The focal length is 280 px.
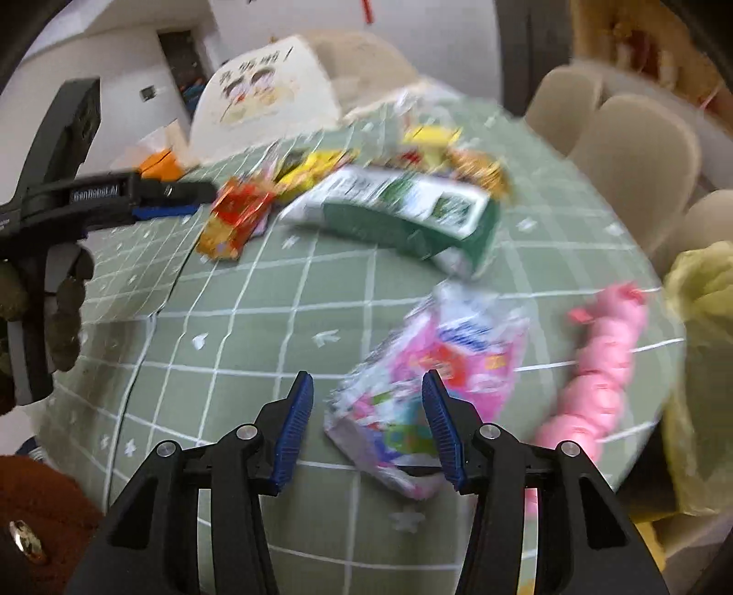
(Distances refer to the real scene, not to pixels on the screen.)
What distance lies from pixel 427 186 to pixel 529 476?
0.19 meters

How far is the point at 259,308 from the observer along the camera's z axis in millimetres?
190

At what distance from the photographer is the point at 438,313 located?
0.15 metres

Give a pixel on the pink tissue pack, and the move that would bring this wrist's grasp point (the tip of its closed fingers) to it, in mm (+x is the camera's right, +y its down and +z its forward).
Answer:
(451,359), offset (39, -12, 2)

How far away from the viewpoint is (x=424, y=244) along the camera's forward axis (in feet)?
0.57

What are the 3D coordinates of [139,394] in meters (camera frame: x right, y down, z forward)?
(-0.179, 0.068, 0.161)

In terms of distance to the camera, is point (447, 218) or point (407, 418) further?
point (447, 218)

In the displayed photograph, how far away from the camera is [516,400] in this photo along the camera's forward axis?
0.12 m

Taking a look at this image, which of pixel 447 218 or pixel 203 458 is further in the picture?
pixel 447 218

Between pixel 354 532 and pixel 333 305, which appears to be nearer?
pixel 354 532

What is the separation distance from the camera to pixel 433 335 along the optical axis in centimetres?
13.9

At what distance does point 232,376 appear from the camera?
0.524 feet

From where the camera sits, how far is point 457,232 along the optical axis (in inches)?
6.32

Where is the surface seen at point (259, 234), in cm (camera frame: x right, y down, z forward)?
(-10.1, -6.9, 24.8)

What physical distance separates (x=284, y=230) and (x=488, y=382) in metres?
0.21

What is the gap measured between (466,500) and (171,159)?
708 millimetres

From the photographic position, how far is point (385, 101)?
0.50 metres

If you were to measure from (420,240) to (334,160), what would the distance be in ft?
0.51
